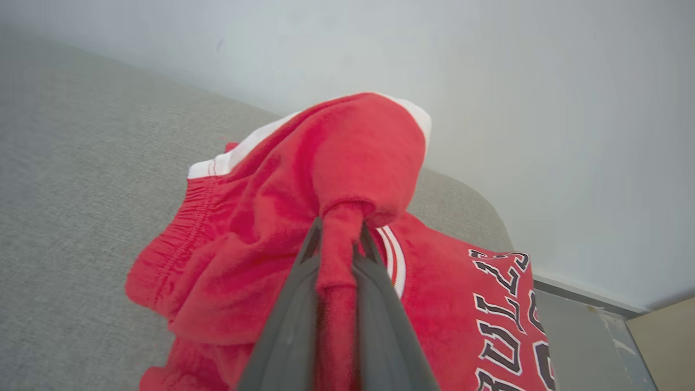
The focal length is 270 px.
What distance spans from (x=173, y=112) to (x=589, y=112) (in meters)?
0.578

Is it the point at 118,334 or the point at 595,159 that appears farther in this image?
the point at 595,159

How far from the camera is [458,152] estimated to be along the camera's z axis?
0.481 metres

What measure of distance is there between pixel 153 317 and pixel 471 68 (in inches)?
18.46

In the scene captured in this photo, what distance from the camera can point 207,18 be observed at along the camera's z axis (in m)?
0.389

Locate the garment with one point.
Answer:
(272, 228)

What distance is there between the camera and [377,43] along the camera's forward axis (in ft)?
1.260

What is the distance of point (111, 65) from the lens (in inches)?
12.14

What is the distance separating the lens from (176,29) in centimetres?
40.4

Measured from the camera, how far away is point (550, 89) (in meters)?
0.391

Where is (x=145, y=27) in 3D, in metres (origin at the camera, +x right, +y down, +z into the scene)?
(-0.325, -0.301, 0.407)

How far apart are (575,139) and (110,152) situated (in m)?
0.622

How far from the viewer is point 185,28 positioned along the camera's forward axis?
1.320 feet

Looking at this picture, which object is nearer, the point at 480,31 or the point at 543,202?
the point at 480,31

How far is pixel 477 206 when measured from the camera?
0.356m

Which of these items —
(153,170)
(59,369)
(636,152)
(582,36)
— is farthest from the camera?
(636,152)

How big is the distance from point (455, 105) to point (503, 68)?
0.079 metres

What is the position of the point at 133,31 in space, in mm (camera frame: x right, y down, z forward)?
(-350, -300, 413)
